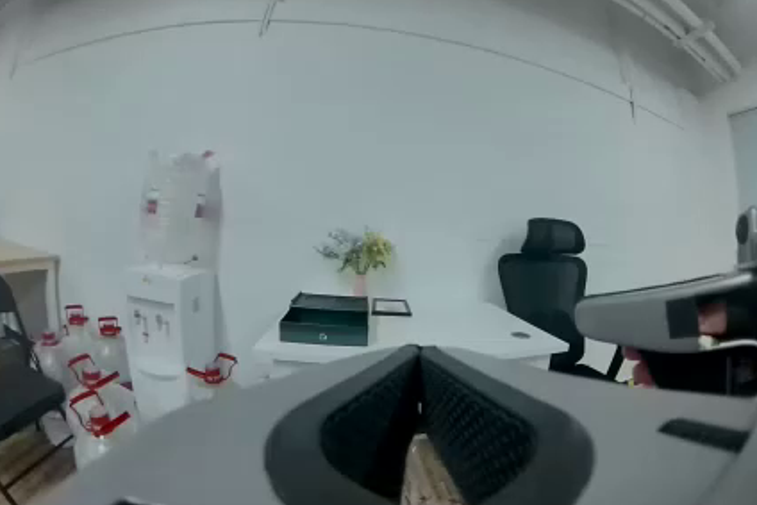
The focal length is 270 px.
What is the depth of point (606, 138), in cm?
150.3
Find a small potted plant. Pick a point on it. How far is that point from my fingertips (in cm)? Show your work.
Where the fingertips would meet: pixel (427, 339), depth ≈ 11.0 cm
Small potted plant: pixel (357, 250), depth ≈ 102.9 cm
Forward = object depth − fingertip depth = 102.9 − 11.0 = 91.9 cm
Right of the fingertips ≈ -20.6 cm
Down from the fingertips ≈ 8.2 cm
Distance = √(forward² + right² + down²) = √(91.9² + (-20.6)² + 8.2²) = 94.5 cm
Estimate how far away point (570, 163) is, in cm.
143.4
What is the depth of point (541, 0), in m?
1.485
